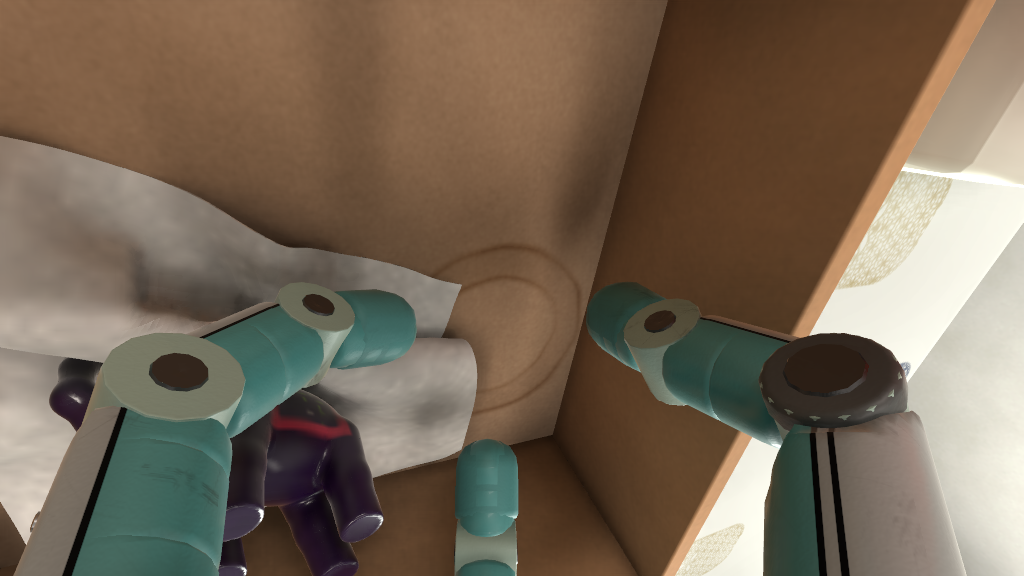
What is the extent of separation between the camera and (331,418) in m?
0.142

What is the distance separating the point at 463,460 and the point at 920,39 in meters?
0.136

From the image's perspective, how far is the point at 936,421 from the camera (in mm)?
2049

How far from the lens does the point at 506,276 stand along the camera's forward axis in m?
0.163

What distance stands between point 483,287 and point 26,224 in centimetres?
10.8

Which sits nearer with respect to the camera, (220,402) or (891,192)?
(220,402)

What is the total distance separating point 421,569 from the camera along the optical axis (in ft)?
0.531

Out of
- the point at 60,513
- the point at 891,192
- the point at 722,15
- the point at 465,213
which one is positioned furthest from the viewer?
the point at 891,192

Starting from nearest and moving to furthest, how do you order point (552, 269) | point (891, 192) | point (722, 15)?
1. point (722, 15)
2. point (552, 269)
3. point (891, 192)

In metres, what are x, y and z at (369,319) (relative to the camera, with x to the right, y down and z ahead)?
(-0.032, 0.007, 0.110)

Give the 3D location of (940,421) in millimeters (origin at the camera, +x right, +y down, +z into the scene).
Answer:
(1770, 551, 2036)

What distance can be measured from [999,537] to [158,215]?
2819mm

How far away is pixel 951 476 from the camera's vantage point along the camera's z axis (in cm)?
201.9

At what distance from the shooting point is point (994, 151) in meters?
0.131

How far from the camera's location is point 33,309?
9.3 cm

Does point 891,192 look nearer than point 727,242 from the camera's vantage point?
No

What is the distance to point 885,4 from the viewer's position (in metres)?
0.088

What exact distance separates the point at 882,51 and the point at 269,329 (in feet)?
0.398

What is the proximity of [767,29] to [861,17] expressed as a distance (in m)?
0.021

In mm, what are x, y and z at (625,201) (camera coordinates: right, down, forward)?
(37, -28, 160)

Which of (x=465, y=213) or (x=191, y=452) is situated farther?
(x=465, y=213)

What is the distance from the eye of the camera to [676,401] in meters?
0.102

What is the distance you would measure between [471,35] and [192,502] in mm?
110
